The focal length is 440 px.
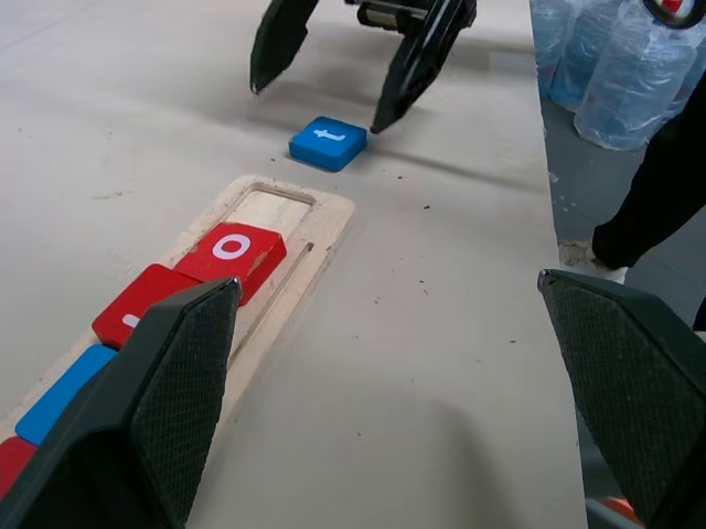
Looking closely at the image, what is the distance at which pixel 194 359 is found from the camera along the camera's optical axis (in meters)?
0.076

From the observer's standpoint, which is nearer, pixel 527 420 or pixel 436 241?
pixel 527 420

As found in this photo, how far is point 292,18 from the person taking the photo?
24.2 centimetres

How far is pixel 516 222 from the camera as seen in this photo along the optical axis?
0.659 ft

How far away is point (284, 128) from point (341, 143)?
0.046 m

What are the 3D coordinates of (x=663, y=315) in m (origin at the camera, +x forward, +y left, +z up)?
(0.072, -0.051, -0.009)

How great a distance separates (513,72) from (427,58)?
0.466ft

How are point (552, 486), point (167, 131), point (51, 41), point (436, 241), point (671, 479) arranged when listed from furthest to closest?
point (51, 41) → point (167, 131) → point (436, 241) → point (552, 486) → point (671, 479)

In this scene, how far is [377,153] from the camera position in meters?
0.235

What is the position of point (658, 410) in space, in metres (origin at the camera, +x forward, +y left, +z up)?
(0.065, -0.046, -0.022)

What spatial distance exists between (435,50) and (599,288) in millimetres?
162

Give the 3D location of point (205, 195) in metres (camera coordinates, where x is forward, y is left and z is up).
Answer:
(0.207, 0.070, 0.032)

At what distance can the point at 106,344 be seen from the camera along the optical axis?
13.5 cm

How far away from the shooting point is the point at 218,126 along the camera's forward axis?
24.9cm

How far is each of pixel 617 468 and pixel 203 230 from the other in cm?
16.6

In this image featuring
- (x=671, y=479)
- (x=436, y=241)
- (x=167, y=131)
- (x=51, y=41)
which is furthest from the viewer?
(x=51, y=41)

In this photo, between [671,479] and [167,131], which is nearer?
[671,479]

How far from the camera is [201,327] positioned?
8.0 cm

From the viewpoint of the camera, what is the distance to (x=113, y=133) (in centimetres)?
24.3

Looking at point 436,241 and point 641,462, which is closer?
point 641,462

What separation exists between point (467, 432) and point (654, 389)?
74 mm

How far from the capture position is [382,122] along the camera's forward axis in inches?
8.51

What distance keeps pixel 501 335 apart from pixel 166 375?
12.3 cm
